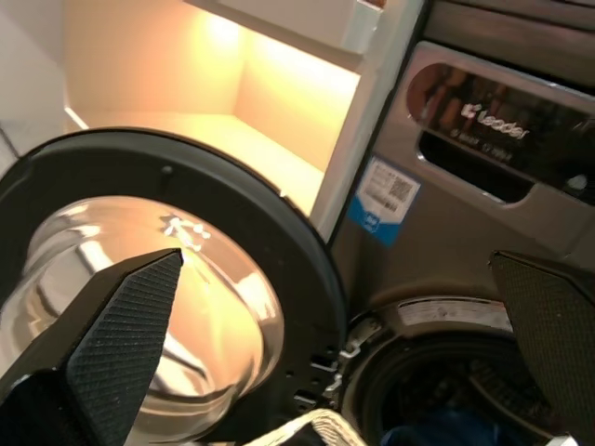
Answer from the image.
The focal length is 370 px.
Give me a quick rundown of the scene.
A dark grey front-loading machine stands on the right with its round door swung open to the left, and there is some dark bluish material in the drum. Behind the door is a white-framed compartment lit with warm light. Two black textured gripper fingers reach in from the left and right edges, and a pale cord-like strip shows at the bottom.
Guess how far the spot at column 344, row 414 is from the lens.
47.8 cm
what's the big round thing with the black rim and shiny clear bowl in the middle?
An open washing machine door
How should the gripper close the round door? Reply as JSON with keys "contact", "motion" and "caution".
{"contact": "push on the black outer rim, not the clear bowl", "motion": "swing it around its hinge toward the drum opening", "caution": "make sure no fabric or cord is caught in the opening, and go gently"}
